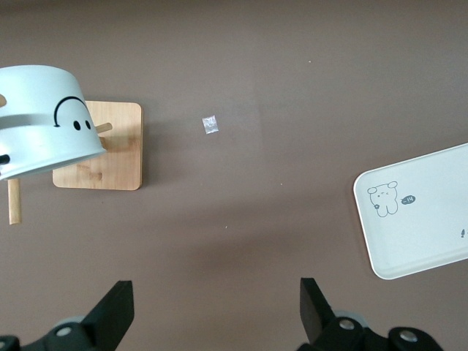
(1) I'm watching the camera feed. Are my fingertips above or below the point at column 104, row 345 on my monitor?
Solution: Above.
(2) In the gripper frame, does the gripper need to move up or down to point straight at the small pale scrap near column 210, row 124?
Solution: Up.
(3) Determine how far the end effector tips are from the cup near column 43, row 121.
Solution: 208 mm.
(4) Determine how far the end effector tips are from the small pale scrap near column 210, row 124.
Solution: 402 mm.
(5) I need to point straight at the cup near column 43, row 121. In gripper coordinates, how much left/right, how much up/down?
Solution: Left 157 mm and up 104 mm.
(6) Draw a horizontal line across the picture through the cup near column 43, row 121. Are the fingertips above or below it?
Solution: Below.
